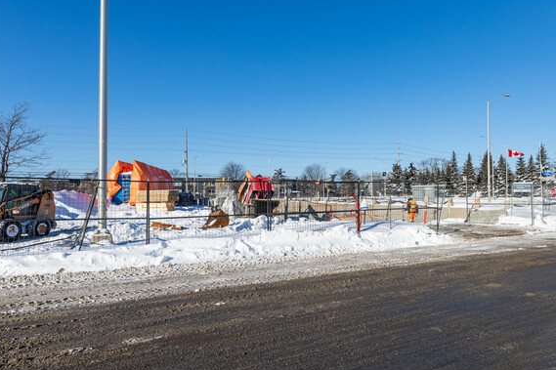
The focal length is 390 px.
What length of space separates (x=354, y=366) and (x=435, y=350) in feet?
3.48

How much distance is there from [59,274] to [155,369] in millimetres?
5822

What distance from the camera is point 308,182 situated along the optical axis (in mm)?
14816

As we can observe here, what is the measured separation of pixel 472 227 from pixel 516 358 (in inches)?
715

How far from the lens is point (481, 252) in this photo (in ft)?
40.3

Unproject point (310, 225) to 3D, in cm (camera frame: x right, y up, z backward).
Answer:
(127, -158, -1528)

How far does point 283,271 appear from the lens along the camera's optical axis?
8.99m

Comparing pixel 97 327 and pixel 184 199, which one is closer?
pixel 97 327

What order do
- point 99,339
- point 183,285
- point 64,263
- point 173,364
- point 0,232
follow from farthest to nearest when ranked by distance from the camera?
point 0,232 > point 64,263 > point 183,285 > point 99,339 > point 173,364

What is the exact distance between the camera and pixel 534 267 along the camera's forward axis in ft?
30.7

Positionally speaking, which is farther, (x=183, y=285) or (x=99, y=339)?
(x=183, y=285)

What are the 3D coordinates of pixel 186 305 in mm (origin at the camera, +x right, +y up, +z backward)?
(-1453, -1903, -6149)

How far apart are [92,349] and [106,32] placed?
33.2 feet

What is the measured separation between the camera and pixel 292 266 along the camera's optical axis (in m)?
9.81

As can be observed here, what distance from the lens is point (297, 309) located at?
588cm

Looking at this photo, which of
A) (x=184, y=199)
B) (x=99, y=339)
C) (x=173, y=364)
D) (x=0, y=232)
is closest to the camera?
(x=173, y=364)

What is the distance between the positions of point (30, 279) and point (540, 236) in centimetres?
1891

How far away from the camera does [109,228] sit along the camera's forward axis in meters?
15.1

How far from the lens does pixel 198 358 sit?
13.5 ft

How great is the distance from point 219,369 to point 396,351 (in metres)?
1.94

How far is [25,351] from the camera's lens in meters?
4.32

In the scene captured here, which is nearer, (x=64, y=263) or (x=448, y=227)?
(x=64, y=263)

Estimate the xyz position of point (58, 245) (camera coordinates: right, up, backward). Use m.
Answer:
(-6.72, -1.85, -11.90)
